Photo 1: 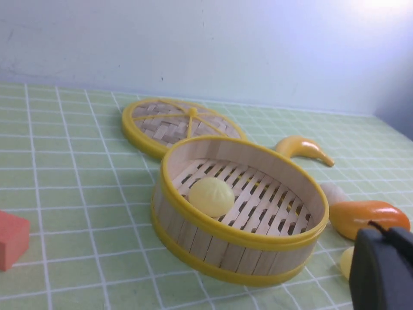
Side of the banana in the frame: right.
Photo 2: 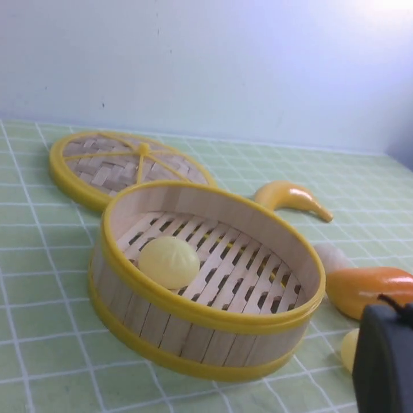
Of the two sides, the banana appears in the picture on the right.
